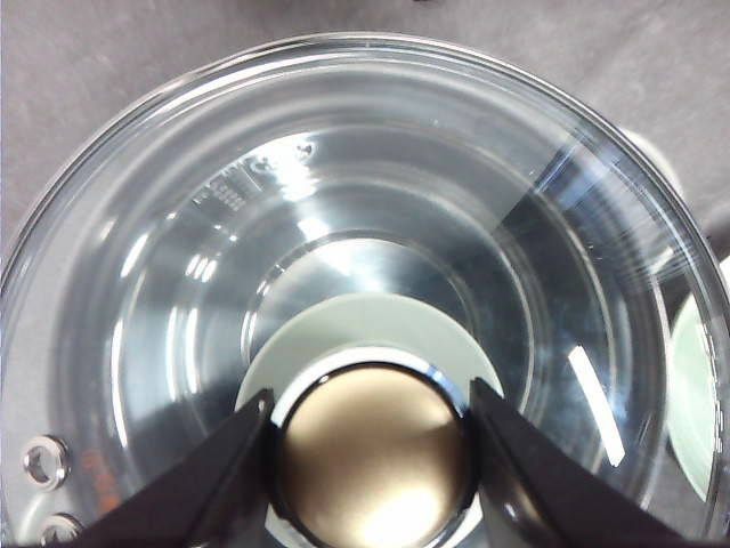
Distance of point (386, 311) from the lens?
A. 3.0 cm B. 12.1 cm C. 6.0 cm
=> B
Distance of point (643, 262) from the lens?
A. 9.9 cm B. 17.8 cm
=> B
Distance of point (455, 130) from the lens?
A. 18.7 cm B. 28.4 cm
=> A
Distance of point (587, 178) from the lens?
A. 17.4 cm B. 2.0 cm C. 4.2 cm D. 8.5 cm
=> A
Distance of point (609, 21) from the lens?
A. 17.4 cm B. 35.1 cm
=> B
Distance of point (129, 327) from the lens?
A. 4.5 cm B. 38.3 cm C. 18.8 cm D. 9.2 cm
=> C
